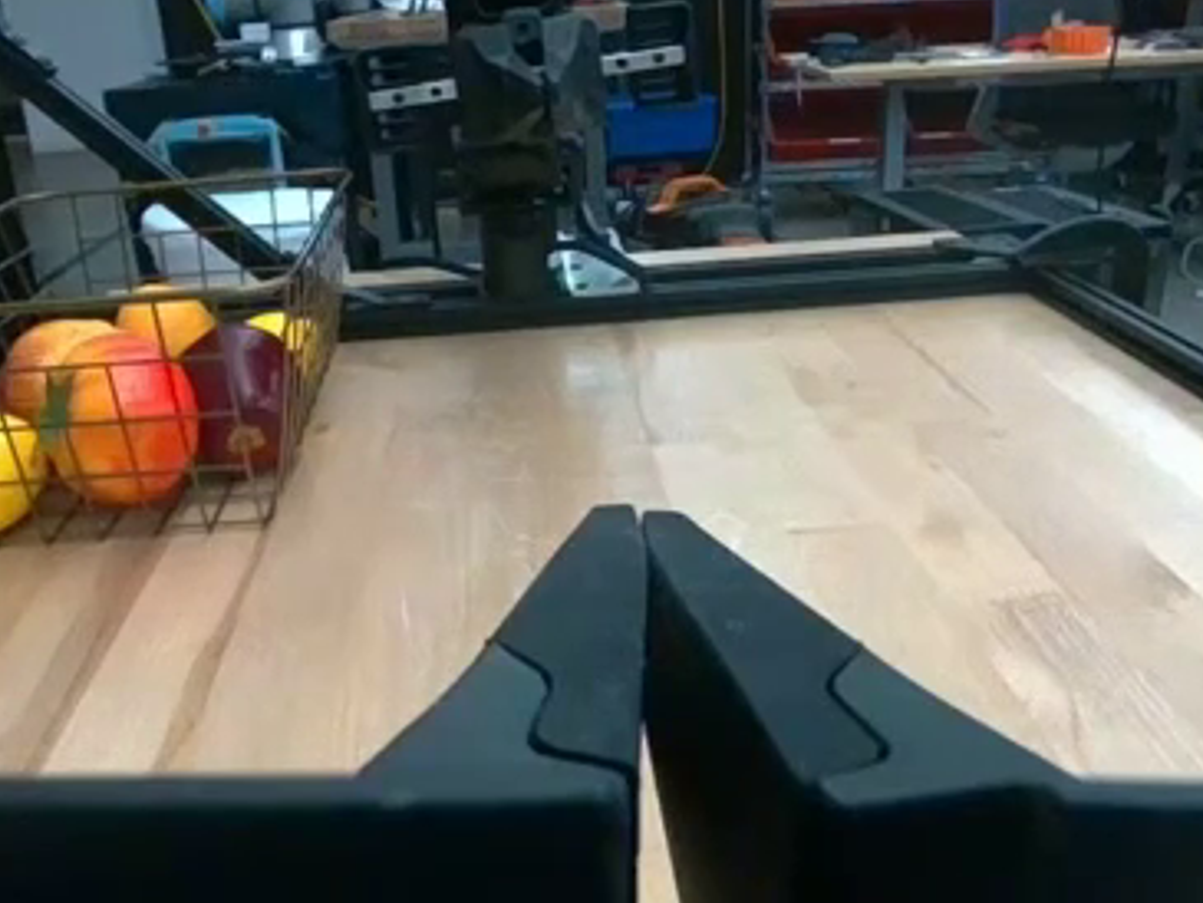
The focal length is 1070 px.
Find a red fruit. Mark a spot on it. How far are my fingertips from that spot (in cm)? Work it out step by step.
Where the fingertips would meet: pixel (656, 549), depth ≈ 10.9 cm
Red fruit: pixel (235, 364), depth ≈ 53.6 cm
Forward = object depth − fingertip depth = 53.6 − 10.9 = 42.7 cm
Right of the fingertips ≈ -17.0 cm
Down from the fingertips ≈ -2.0 cm
Straight-line distance = √(forward² + right² + down²) = √(42.7² + (-17.0)² + (-2.0)²) = 46.0 cm
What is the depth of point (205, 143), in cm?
246.4
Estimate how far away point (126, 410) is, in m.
0.488
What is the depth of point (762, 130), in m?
4.068
